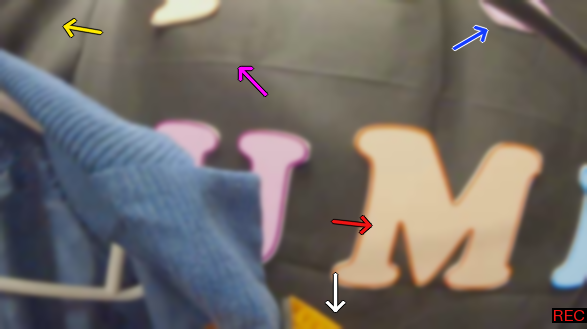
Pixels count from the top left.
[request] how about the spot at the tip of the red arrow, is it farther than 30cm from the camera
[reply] Yes
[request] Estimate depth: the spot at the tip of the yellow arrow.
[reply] 54.9cm
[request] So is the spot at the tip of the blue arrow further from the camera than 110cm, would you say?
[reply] No
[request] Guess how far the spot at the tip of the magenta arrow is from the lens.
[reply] 51.9cm
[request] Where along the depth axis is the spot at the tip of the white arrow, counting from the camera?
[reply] 45.7cm
